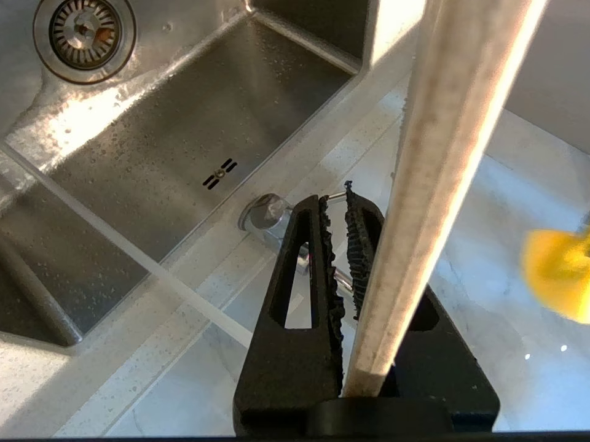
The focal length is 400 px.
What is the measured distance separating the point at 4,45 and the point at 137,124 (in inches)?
6.46

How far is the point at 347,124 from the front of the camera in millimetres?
600

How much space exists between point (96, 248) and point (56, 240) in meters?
0.05

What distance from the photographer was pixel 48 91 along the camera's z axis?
44.4 cm

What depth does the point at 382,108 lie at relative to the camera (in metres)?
0.64

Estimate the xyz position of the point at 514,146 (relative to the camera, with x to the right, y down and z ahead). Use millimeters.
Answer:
(346, -118, 619)

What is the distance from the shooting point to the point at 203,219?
1.557 ft

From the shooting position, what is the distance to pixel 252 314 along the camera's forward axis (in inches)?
20.20

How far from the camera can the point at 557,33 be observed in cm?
52.0

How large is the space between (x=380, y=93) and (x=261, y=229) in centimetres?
33.0

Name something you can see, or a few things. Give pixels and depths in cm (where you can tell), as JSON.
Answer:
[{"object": "steel sink", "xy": [151, 153], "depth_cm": 50.9}, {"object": "board", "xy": [446, 153]}]

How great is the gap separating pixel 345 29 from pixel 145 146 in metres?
0.30

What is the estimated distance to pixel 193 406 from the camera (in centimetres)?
47.6

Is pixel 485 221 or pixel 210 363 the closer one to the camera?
pixel 210 363

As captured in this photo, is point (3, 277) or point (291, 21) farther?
point (291, 21)

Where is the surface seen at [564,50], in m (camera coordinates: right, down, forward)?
(0.366, -0.233, 0.528)

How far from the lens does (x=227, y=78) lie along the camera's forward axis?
0.55 meters

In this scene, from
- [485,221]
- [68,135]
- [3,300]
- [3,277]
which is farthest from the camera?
[485,221]
